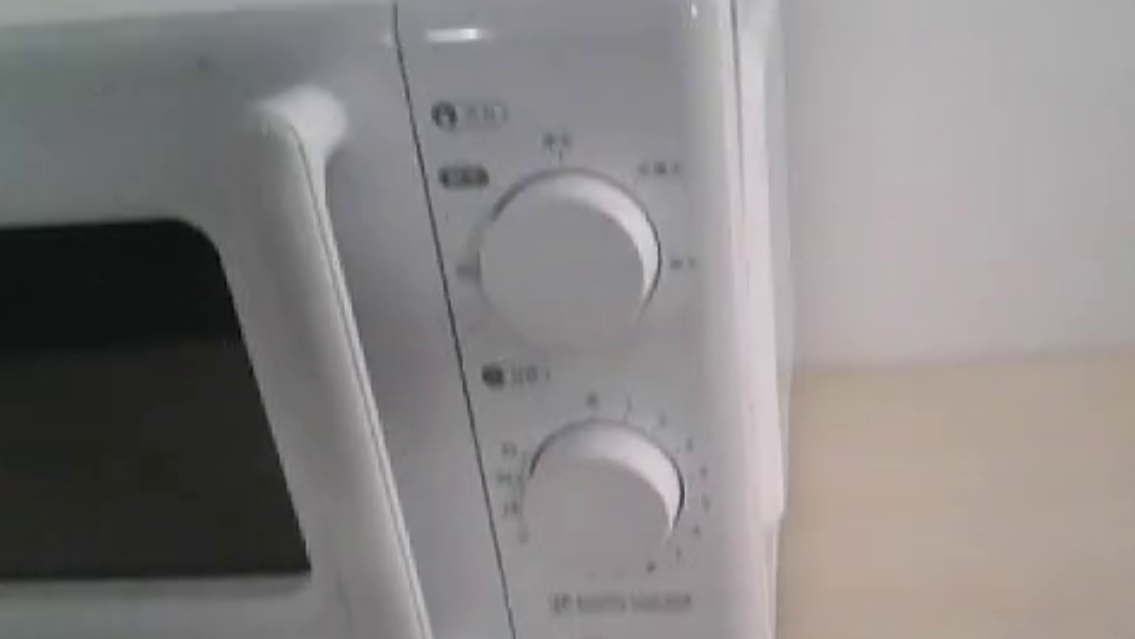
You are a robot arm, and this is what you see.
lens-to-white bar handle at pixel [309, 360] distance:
30.2 cm
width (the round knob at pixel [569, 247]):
4.6 cm
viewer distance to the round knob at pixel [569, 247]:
30.2 cm
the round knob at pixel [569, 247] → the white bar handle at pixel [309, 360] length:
7.2 cm
